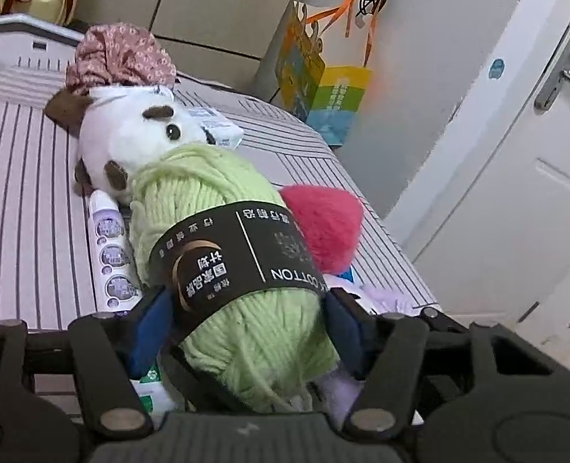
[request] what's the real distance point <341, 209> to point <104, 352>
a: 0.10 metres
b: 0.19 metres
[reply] b: 0.19 metres
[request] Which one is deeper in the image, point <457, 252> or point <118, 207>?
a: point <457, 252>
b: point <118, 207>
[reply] a: point <457, 252>
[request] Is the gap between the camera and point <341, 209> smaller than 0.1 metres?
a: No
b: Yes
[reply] a: No
